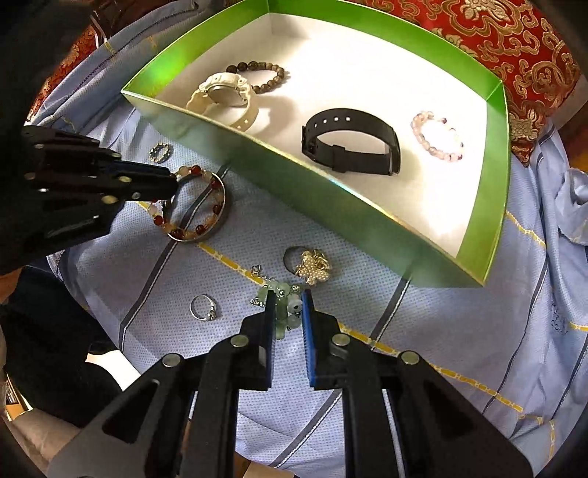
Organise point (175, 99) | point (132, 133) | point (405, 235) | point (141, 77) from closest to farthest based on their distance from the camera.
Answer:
point (405, 235) < point (141, 77) < point (175, 99) < point (132, 133)

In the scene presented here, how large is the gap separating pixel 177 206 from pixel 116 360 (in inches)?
6.02

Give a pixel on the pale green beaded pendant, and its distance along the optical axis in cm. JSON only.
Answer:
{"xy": [282, 297], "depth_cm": 13.6}

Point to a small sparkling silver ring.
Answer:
[160,152]

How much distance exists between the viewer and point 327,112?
4.45 inches

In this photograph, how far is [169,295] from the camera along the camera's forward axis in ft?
0.478

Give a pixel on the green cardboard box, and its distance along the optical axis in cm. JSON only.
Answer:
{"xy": [331, 205], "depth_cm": 10.6}

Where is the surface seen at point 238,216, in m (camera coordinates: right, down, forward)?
(-0.036, -0.016, 0.153)

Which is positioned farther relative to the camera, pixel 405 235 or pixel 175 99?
pixel 175 99

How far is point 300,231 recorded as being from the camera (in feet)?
0.485

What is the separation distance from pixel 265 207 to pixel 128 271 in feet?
0.417

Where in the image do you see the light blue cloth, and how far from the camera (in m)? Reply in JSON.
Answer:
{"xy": [459, 331], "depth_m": 0.122}

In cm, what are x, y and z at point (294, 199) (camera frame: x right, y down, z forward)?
(0.3, -2.4, 13.4)

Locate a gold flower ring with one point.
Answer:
[312,267]

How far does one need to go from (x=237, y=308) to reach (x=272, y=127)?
139mm

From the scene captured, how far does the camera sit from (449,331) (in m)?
0.123

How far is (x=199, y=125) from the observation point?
105mm

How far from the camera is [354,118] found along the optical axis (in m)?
0.110

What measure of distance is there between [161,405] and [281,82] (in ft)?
0.773

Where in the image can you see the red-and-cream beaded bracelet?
(190,205)

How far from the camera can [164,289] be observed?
0.482ft

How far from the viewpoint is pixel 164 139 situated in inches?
6.82

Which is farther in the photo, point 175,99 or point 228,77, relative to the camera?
point 175,99
